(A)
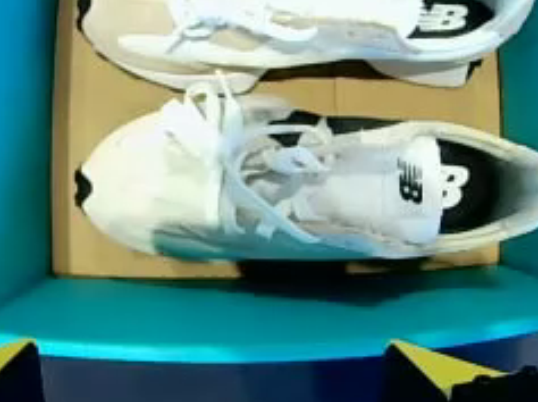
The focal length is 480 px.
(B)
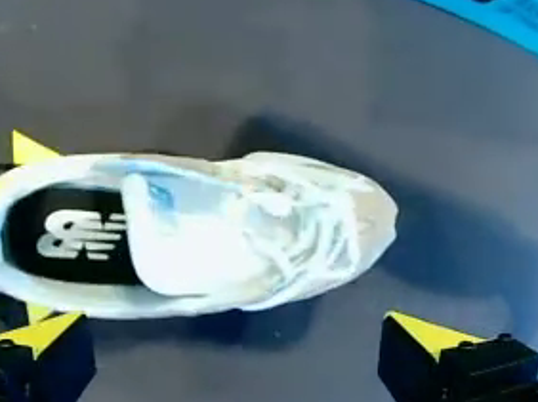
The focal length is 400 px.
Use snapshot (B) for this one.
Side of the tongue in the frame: left.
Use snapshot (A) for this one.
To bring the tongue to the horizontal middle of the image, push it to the left.
